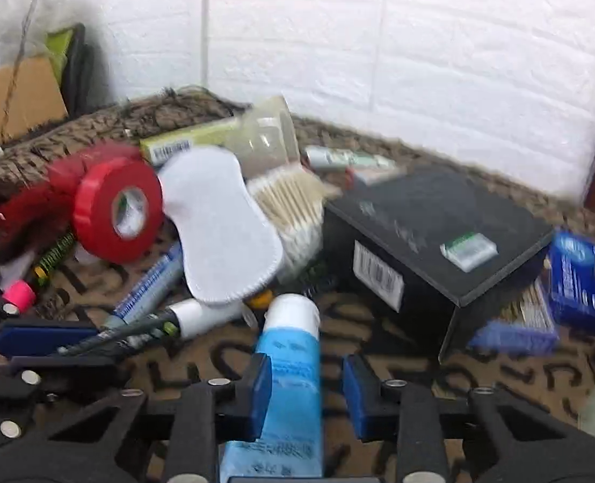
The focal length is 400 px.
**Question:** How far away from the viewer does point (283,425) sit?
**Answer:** 11.8 cm.

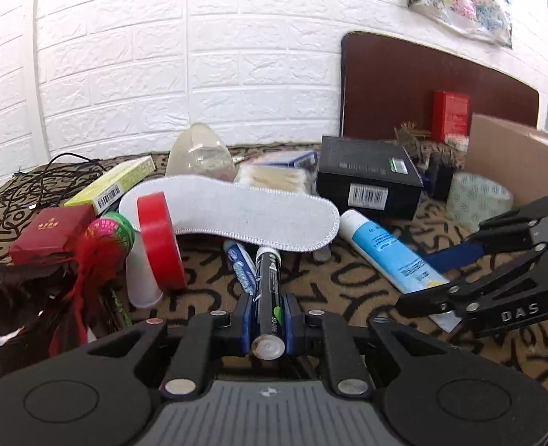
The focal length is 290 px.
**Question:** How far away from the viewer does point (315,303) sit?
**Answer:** 19.4 cm.

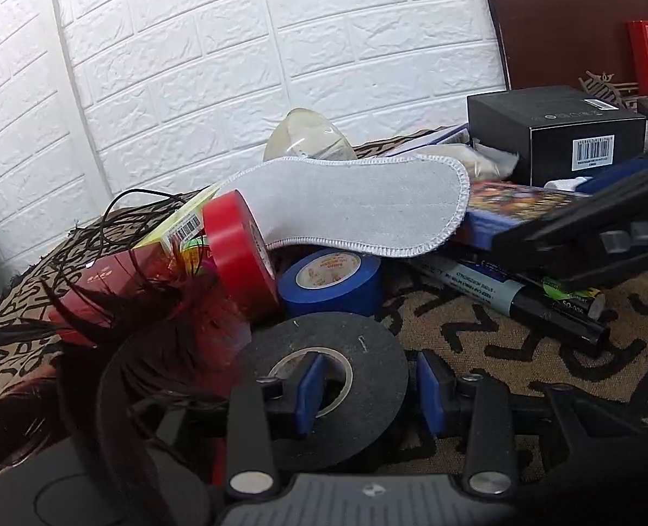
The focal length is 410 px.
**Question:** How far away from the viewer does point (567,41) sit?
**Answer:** 47.4 cm.

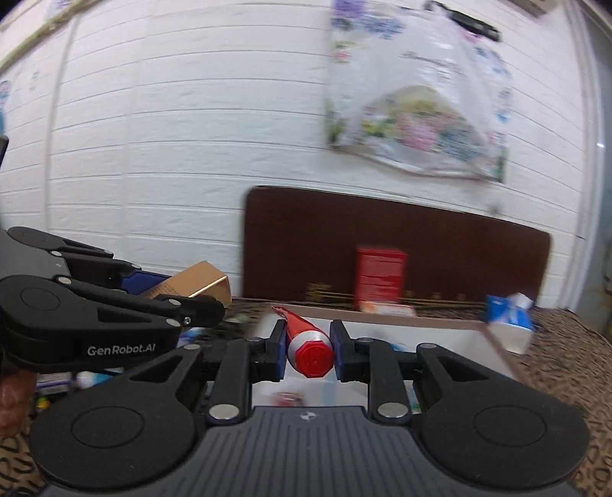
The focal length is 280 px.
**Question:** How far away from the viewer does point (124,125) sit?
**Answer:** 52.7 cm.

